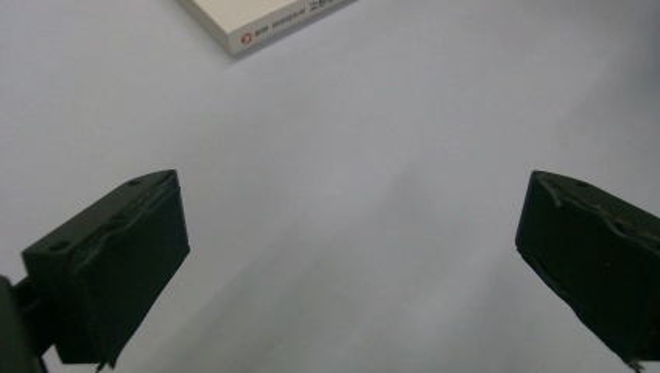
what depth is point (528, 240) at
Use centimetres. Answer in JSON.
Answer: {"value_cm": 8.2}
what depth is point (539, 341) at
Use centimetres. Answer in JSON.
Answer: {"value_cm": 12.8}
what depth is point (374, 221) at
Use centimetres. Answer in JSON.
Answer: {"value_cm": 14.6}
